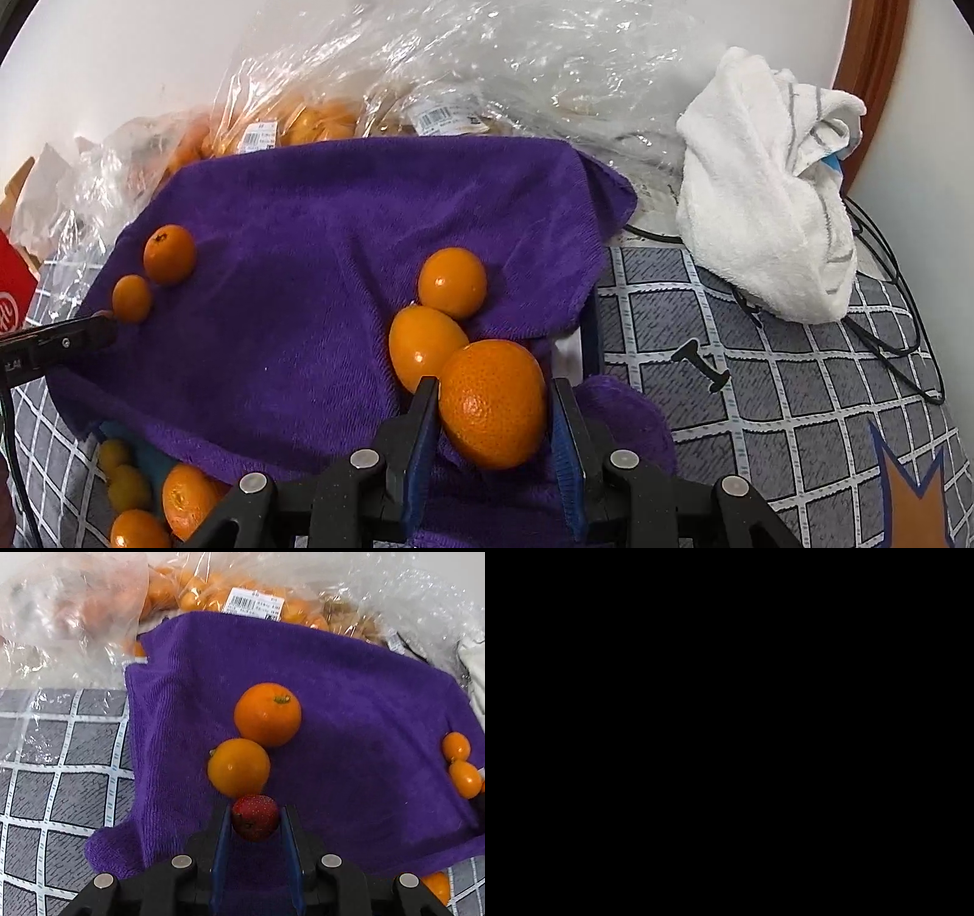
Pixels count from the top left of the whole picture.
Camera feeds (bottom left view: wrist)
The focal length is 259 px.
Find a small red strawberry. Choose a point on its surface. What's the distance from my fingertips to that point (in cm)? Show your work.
Where the fingertips would meet: at (254, 813), depth: about 13.1 cm
Small red strawberry: at (255, 818), depth: about 11.4 cm
Ahead = object depth - fingertip depth = 11.4 - 13.1 = -1.7 cm
Right of the fingertips: about 0.1 cm
Down from the fingertips: about -0.2 cm
Straight-line distance = sqrt(ahead^2 + right^2 + down^2) = sqrt((-1.7)^2 + 0.1^2 + (-0.2)^2) = 1.7 cm
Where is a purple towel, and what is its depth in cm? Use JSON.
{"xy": [364, 724], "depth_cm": 20.9}
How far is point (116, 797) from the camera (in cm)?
13.6
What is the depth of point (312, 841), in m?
0.090
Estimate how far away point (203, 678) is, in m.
0.178
